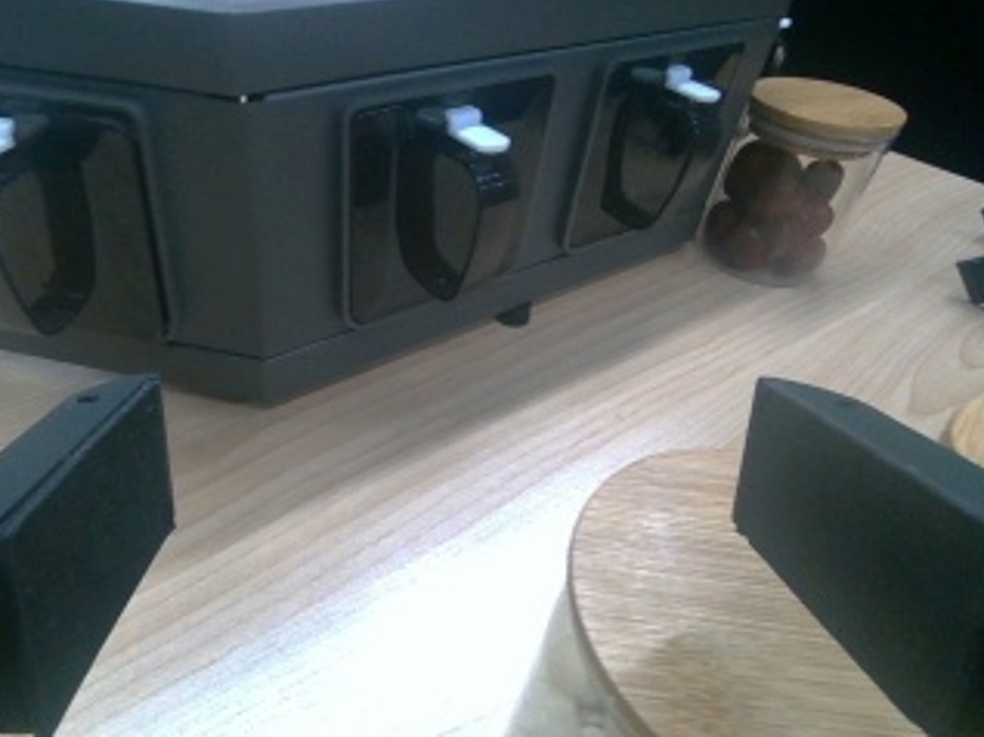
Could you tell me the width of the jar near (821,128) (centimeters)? 4.7 cm
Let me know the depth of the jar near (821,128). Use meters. 0.237 m
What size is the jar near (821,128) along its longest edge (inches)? 3.3 in
